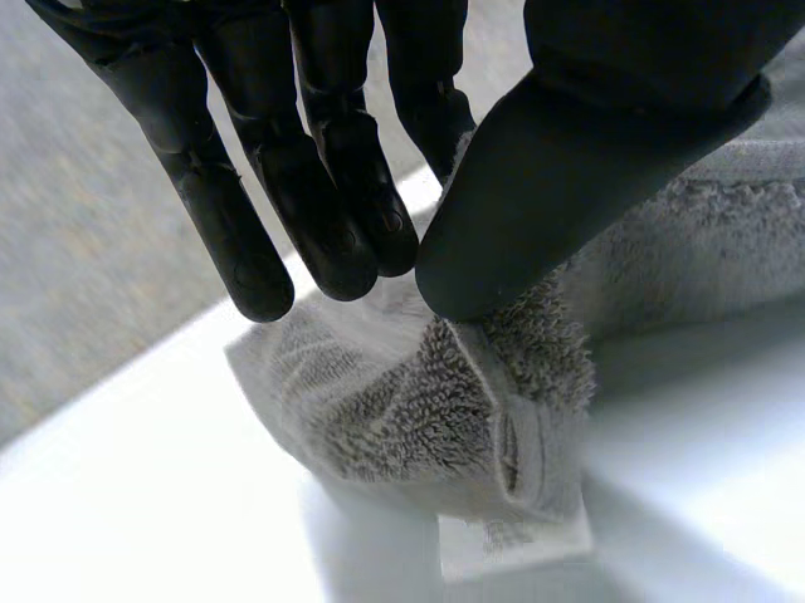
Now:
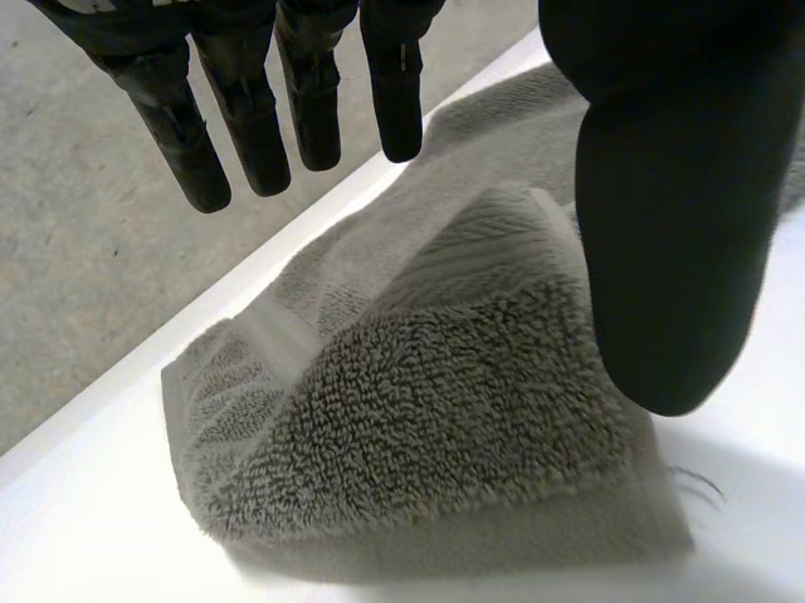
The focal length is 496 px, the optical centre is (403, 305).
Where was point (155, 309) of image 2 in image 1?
[211, 288]
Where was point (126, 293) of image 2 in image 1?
[187, 270]
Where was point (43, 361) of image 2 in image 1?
[108, 325]
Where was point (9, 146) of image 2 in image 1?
[100, 126]
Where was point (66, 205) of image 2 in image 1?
[143, 184]
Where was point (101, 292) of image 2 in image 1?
[165, 267]
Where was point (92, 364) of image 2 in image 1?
[150, 333]
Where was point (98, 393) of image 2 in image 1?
[155, 361]
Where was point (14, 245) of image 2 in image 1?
[95, 217]
